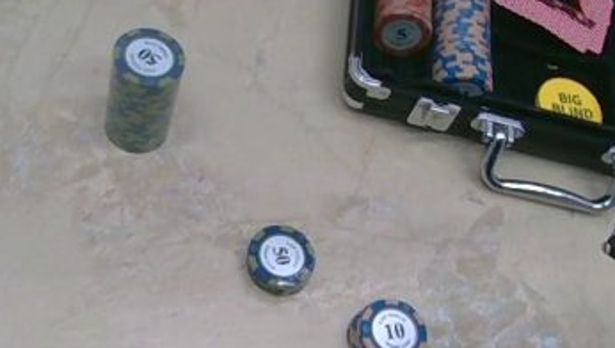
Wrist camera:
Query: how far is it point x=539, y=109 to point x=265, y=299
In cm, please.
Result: Straight line: 22.4 centimeters.
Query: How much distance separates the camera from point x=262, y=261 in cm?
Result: 43.6 centimeters from the camera.
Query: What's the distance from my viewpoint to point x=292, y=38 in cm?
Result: Approximately 55.0 centimeters.
